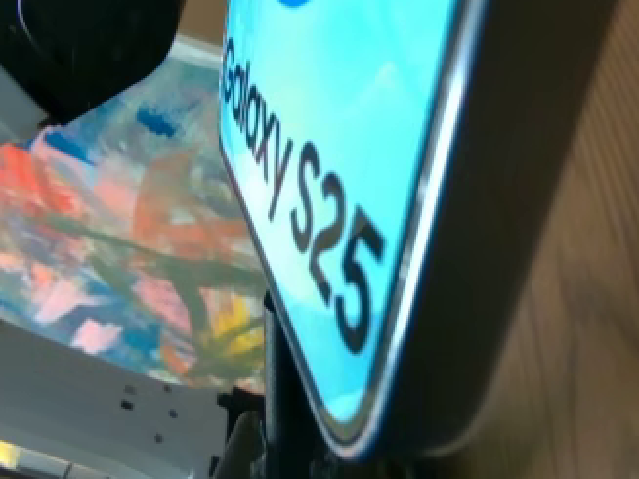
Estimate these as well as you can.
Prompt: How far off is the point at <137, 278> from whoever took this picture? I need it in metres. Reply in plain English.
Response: That's 1.190 meters.

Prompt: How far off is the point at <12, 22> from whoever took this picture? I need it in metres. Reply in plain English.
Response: That's 0.183 meters.

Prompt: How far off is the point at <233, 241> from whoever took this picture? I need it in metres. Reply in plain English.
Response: That's 1.106 meters.

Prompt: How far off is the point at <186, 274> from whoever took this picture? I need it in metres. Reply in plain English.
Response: That's 1.177 meters.

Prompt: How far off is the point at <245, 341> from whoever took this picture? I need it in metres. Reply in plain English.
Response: That's 1.322 meters.

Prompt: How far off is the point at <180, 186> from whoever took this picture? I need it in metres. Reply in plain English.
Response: That's 1.016 meters.

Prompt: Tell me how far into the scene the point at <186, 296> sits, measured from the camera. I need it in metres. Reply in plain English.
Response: 1.221 meters.

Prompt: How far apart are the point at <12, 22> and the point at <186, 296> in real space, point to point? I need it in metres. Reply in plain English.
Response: ~1.065 meters

